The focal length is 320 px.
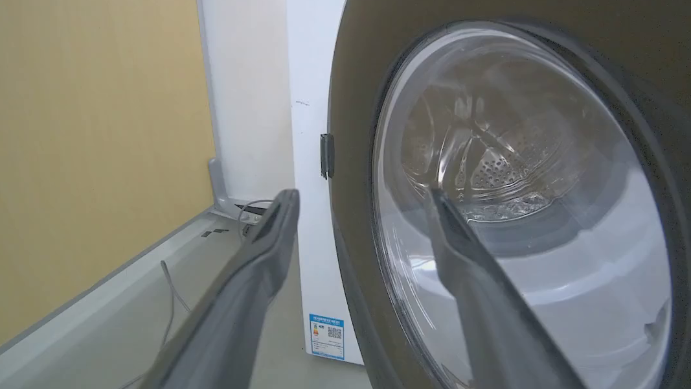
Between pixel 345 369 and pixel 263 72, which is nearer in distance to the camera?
pixel 345 369

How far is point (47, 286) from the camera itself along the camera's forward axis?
71.0 cm

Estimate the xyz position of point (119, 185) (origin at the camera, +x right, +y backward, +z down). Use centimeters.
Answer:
(-57.2, -82.8, -2.4)

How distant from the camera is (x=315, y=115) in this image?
440 mm

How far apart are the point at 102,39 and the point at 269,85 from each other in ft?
1.400

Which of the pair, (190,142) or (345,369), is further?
(190,142)

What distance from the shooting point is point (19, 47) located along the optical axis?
0.573m

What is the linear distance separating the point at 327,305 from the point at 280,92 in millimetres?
695

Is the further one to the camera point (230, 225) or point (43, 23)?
point (230, 225)

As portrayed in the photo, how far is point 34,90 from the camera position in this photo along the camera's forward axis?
0.615m

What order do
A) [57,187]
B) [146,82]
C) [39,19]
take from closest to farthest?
[39,19] < [57,187] < [146,82]

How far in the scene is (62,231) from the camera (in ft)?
2.362

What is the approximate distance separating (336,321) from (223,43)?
882mm

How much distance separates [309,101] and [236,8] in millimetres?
707

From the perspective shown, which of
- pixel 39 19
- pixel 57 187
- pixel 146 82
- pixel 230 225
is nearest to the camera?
pixel 39 19

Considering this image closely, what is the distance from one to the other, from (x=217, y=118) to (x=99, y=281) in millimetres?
581

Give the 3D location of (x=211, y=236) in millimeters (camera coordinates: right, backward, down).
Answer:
(-470, -1152, 149)

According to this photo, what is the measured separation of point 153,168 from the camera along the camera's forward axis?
0.912 meters

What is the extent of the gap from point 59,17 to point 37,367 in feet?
2.384

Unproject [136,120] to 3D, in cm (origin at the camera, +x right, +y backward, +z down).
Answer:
(-54.1, -83.8, -19.3)

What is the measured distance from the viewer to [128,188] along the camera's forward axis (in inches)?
33.58

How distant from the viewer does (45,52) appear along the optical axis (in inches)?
24.17

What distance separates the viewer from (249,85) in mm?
1025
